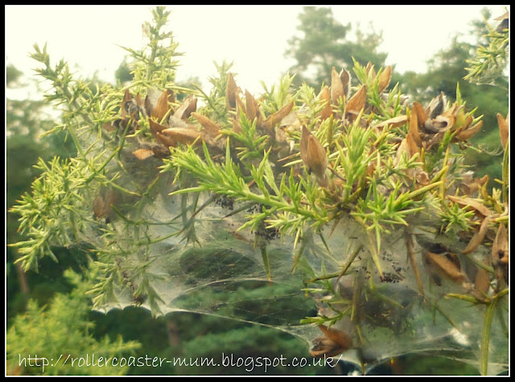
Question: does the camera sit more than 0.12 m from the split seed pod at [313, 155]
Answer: Yes

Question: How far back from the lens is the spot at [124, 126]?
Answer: 0.200 m

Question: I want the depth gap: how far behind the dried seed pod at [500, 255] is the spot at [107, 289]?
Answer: 0.042 m

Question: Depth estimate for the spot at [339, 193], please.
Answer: 0.174 m

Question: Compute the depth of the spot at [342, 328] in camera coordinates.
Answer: 0.201 m

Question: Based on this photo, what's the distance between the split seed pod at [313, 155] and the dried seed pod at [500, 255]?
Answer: 0.056 m

